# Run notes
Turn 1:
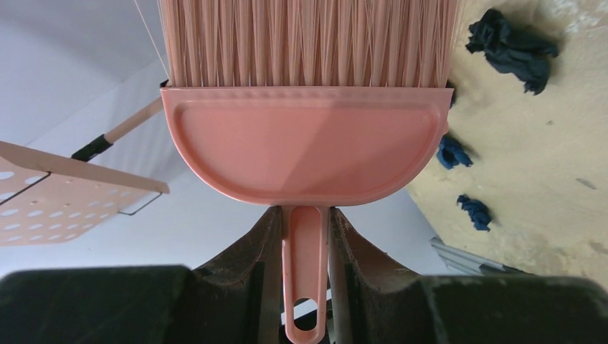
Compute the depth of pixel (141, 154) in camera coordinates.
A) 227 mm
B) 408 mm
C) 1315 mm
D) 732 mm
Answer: D
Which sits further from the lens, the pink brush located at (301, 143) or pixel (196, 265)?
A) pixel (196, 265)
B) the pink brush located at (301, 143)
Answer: A
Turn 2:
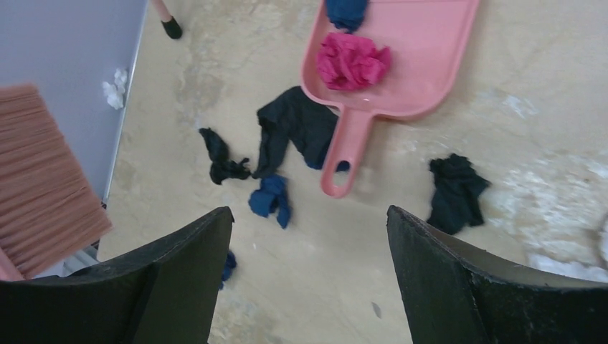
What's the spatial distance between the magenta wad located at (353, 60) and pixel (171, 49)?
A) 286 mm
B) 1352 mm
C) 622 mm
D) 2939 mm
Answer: A
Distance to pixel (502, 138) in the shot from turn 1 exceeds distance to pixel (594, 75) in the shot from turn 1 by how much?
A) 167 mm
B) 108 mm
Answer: B
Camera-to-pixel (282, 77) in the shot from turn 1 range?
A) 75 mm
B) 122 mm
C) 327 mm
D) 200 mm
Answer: B
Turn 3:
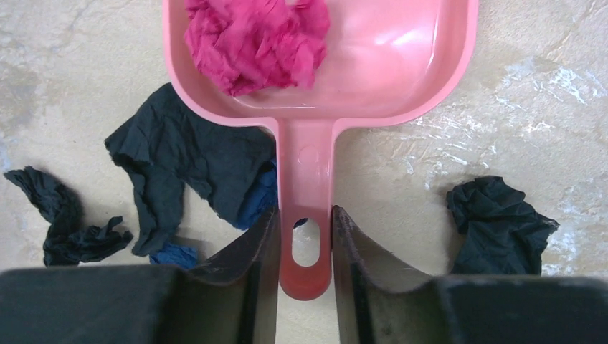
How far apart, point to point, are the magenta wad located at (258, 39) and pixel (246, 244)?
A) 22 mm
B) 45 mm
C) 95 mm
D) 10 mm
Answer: C
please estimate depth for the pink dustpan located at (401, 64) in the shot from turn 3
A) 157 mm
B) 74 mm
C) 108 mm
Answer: A
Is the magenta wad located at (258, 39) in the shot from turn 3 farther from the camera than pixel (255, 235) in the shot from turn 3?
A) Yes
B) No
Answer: A
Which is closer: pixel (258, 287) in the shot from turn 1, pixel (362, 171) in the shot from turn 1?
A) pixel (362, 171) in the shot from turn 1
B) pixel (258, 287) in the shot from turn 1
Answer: B
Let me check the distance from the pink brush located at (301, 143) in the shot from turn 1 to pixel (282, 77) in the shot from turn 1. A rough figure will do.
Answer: 27 mm
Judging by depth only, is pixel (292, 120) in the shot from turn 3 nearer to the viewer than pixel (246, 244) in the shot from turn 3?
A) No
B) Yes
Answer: A
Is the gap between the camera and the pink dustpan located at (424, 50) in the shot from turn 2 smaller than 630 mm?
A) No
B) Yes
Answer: B
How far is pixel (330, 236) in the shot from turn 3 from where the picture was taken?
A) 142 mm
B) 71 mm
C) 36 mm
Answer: A
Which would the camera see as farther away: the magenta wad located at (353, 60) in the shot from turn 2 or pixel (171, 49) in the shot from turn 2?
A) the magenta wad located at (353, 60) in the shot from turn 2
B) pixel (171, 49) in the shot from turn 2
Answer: B
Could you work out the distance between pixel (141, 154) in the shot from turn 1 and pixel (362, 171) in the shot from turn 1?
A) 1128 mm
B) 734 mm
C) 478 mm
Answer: B
